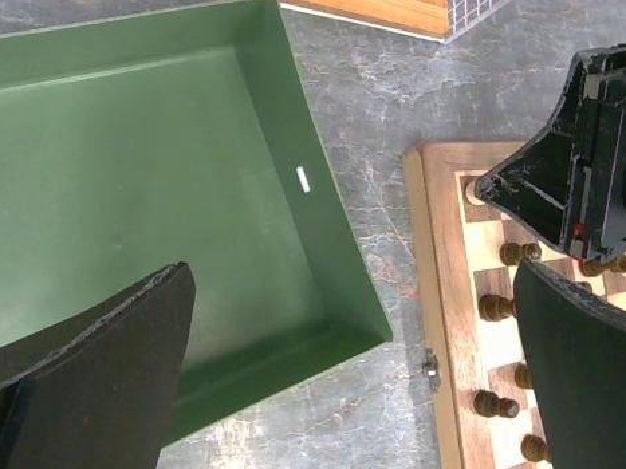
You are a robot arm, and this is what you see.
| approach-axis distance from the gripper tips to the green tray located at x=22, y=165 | 110 mm |
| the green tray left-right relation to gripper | left |
